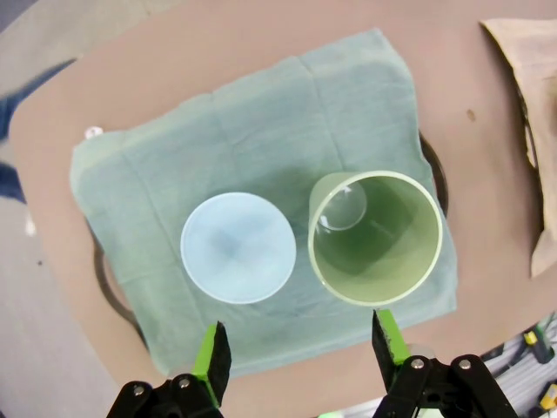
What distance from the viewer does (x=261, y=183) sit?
0.323m

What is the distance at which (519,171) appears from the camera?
1.075ft

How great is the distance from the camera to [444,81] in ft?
1.042

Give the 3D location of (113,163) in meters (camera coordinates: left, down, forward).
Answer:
(0.179, -0.059, 0.319)

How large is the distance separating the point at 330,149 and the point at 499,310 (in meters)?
0.359

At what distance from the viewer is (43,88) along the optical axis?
29.4 cm

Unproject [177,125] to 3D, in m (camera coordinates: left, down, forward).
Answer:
(0.102, -0.096, 0.317)

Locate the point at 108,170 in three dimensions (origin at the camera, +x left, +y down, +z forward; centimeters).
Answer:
(18.6, -5.1, 32.1)

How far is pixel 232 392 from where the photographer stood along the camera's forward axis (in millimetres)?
408

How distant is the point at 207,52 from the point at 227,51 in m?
0.022

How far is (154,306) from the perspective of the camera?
359 mm

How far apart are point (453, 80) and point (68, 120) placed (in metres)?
0.467

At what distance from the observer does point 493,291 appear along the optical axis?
0.369m

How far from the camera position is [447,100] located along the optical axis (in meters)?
0.321

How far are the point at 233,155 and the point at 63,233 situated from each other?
236 millimetres

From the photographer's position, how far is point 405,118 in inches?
11.67

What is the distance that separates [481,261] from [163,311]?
419 millimetres

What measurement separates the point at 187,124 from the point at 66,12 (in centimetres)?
119.1
